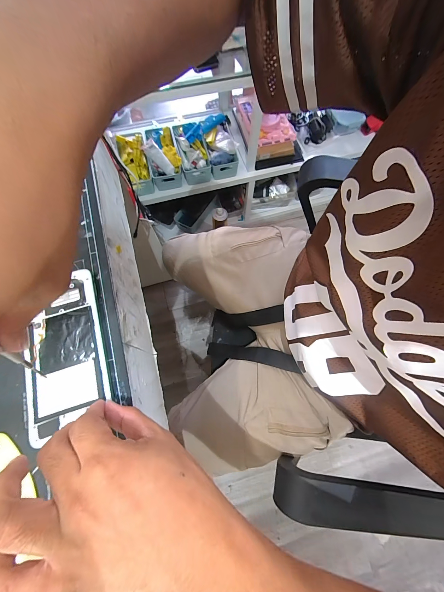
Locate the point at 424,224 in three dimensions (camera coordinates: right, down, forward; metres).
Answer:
(0.148, -0.052, 0.169)

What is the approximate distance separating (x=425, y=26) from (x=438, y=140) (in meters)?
0.078

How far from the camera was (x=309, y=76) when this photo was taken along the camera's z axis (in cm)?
19.9

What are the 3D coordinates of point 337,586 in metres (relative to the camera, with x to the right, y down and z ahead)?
(0.080, 0.200, 0.164)

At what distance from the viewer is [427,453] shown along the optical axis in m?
0.210

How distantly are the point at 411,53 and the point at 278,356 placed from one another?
0.394m

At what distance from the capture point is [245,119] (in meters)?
1.003

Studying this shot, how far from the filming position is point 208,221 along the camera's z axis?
1172 millimetres

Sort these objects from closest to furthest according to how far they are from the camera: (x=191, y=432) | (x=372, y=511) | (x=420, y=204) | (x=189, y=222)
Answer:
(x=420, y=204) → (x=372, y=511) → (x=191, y=432) → (x=189, y=222)

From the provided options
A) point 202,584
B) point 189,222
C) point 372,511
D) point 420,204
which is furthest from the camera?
point 189,222

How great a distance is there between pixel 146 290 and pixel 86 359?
0.875 m

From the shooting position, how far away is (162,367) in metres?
0.979

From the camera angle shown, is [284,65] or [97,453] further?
[284,65]

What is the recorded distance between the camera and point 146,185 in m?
0.850

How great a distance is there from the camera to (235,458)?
42.9 cm

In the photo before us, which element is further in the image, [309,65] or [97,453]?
[309,65]

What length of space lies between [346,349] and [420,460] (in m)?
0.116

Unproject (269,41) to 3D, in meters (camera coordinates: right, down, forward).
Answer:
(0.038, -0.202, 0.186)

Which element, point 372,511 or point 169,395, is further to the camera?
point 169,395

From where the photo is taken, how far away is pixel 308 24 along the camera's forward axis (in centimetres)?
16.8

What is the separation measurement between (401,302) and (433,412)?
0.308 feet

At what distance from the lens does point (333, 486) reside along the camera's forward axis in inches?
12.77

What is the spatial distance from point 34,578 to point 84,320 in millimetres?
181
